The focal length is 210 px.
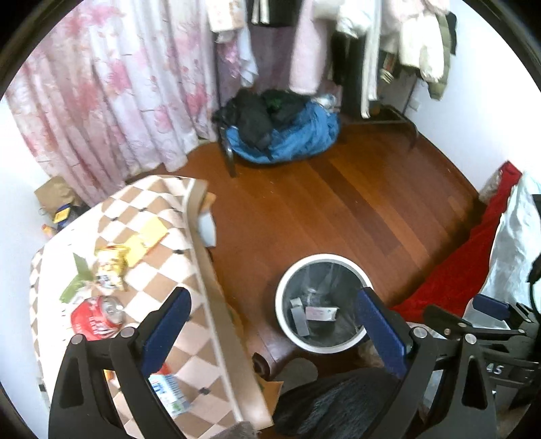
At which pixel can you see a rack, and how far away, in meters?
[410, 97], 1.099 meters

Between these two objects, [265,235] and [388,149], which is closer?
[265,235]

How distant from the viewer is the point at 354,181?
1.02m

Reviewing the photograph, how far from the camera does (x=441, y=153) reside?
116.3cm

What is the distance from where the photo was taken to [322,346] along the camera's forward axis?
1.398 ft

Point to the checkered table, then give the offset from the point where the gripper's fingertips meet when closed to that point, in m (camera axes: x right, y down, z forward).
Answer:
(162, 276), offset (-0.187, 0.047, 0.183)

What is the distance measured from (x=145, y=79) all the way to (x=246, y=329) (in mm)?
1091

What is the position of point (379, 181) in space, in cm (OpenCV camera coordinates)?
(59.9, -26.7, 102.8)

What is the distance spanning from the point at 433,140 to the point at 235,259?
1.72 m

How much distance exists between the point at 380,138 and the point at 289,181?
0.86m

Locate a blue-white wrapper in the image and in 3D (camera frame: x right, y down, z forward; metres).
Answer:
(168, 391), at (-0.145, 0.229, 0.195)

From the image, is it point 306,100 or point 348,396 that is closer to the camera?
point 348,396

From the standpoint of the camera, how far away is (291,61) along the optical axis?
26.76 inches

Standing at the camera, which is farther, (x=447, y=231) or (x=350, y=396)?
(x=447, y=231)

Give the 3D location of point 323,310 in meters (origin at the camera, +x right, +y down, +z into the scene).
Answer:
(0.168, 0.269, 0.629)

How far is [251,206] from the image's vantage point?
3.052ft

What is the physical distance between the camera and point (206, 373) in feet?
0.79

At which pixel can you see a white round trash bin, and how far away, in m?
[280, 310], 0.448 m

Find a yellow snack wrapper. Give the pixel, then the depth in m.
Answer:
(110, 266), 0.273 m

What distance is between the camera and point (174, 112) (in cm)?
87.1

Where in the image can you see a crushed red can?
(96, 317)

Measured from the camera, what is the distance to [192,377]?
234 mm

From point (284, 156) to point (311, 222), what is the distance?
1.155 ft
